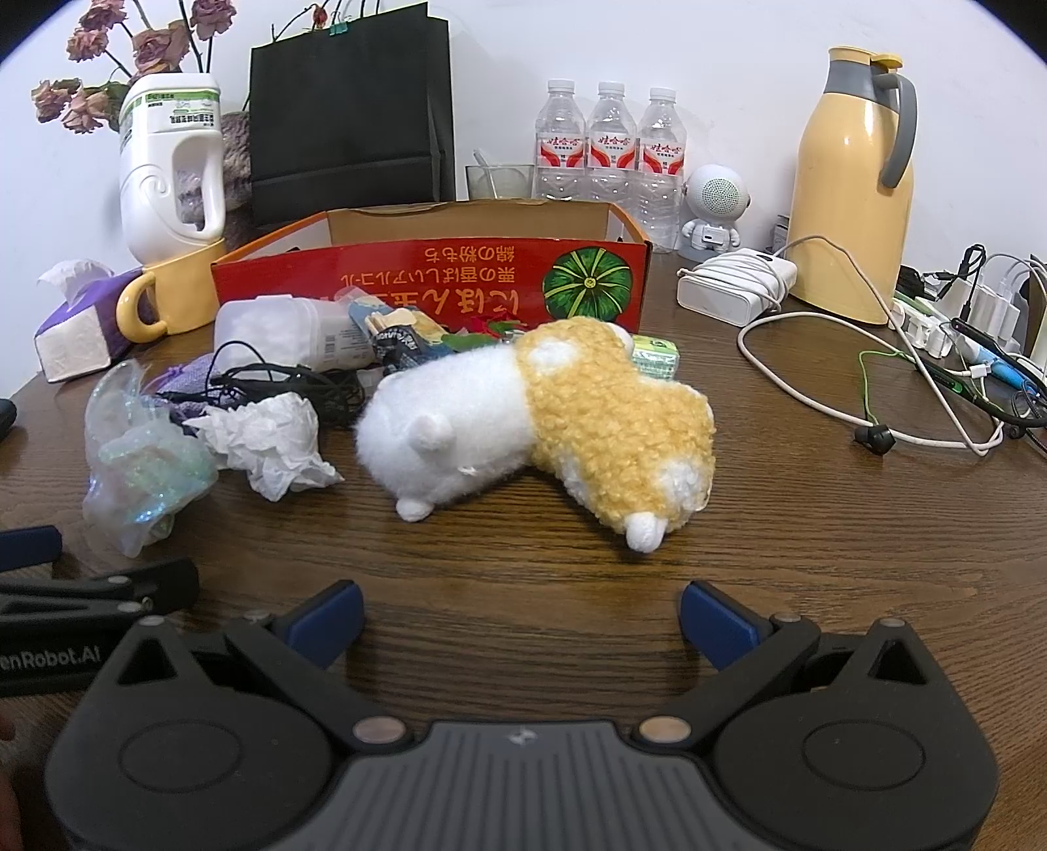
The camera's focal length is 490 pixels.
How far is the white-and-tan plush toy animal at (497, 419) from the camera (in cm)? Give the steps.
Physical size: about 14.0 cm
Edge pixels: (370, 402), (711, 448)
Apparent size = sqrt((711 - 370)^2 + (448 - 402)^2) = 344 px
Depth = focal length * physical size / apparent size = 490 * 14.0 / 344 = 19.9 cm
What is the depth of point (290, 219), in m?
0.517
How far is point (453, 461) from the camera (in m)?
0.190
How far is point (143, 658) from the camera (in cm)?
6.3
